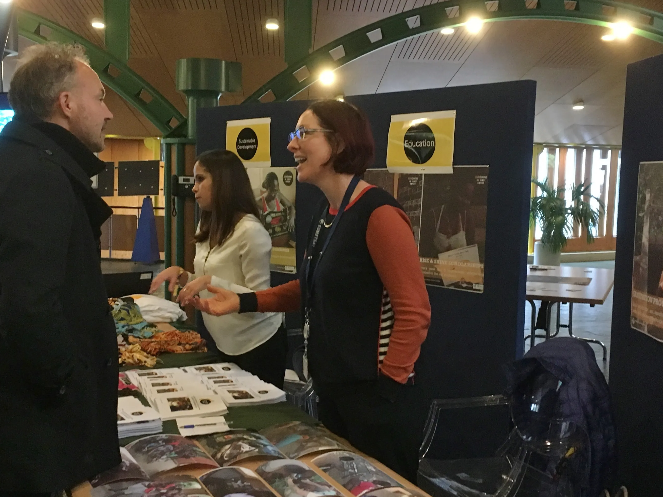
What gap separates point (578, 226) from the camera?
14770mm

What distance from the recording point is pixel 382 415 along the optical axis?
1.75 meters

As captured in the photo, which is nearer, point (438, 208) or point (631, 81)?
point (631, 81)

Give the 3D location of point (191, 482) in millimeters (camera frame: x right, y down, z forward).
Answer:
(-301, 504, 1361)

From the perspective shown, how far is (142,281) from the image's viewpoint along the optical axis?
3834 mm

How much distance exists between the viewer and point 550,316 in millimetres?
5984

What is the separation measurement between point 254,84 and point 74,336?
772cm

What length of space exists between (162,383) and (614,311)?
152cm

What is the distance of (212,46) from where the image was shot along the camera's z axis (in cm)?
722

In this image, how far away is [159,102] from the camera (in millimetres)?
4330

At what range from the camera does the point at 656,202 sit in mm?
1844

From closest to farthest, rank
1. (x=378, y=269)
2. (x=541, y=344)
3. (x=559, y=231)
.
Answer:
1. (x=378, y=269)
2. (x=541, y=344)
3. (x=559, y=231)

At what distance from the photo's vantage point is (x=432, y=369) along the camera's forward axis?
2.58 meters

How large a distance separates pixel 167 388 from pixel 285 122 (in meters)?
1.53

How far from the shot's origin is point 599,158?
50.6ft

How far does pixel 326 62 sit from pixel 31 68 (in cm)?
314

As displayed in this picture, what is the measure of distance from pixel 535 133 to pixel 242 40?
8.11 m

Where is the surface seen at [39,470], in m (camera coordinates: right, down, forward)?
(-0.55, 0.42, 1.19)

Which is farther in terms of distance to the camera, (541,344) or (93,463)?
(541,344)

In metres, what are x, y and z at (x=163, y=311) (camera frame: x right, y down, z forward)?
(-0.88, 0.33, 3.29)

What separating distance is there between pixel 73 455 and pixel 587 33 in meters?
6.95

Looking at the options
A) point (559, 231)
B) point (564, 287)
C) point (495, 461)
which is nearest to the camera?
point (495, 461)
